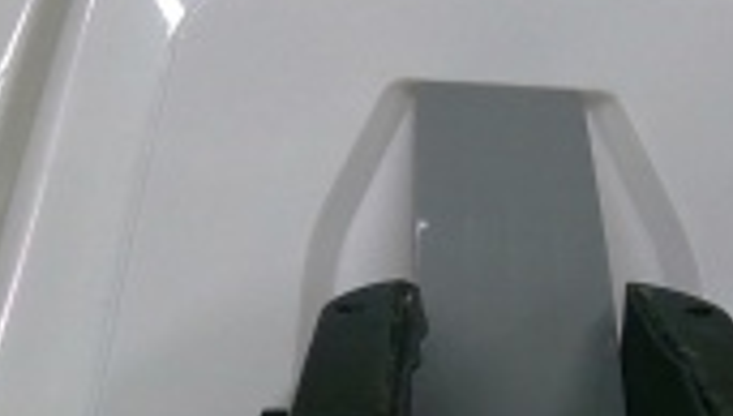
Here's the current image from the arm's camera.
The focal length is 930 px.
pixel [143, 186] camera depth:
16 cm
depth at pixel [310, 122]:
17 cm
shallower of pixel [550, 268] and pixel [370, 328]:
pixel [370, 328]
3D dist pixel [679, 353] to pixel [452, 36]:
10 cm
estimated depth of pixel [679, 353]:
9 cm
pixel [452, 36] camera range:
17 cm
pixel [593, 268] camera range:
12 cm
